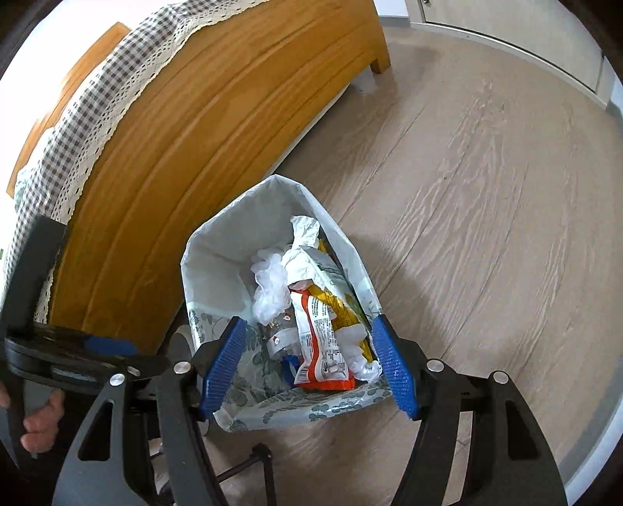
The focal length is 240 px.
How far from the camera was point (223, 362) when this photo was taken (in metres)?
0.09

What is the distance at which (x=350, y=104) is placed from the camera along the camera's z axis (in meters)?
0.51

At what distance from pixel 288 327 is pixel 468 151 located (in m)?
0.46

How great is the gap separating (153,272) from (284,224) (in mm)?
270

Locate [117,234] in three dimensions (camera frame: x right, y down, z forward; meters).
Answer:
(-0.304, -0.037, 0.285)

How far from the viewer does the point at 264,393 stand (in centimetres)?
28.3

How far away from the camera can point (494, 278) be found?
28.5 cm

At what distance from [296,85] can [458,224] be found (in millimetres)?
397

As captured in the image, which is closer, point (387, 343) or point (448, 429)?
point (448, 429)

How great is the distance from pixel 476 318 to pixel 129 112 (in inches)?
22.22

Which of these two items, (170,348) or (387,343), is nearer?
(387,343)

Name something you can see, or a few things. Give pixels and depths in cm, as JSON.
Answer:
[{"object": "pale wood-grain floor", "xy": [487, 195], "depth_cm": 32.2}, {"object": "wrapper", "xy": [319, 350], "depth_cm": 28.2}, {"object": "lid", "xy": [290, 370], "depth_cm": 32.2}]

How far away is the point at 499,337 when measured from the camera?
257 millimetres

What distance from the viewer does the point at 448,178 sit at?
36.1 centimetres

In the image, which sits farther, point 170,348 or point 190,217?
point 170,348

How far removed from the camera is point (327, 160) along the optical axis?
47.2 cm

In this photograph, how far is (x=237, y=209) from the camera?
29.0 centimetres

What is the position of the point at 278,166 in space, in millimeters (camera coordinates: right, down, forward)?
(-72, -207, 513)
